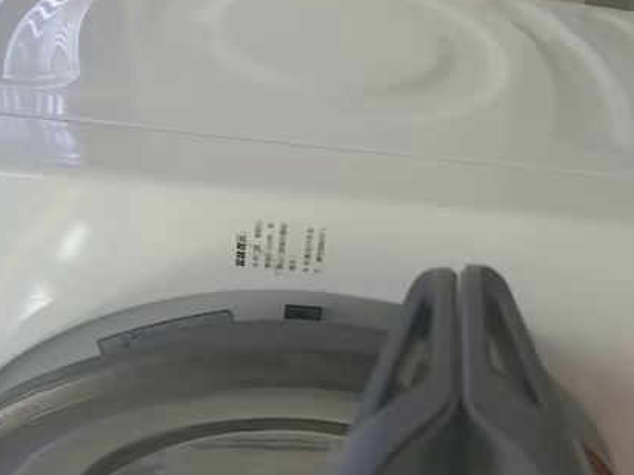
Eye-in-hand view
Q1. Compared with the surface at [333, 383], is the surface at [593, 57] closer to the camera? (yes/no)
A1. No.

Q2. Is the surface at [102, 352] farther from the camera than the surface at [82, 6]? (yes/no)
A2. No.

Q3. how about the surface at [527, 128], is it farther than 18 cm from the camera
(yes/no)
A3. Yes.

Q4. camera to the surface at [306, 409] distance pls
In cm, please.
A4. 40 cm.

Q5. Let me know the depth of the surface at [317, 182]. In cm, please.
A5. 38 cm.

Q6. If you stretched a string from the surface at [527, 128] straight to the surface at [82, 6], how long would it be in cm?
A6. 31 cm.

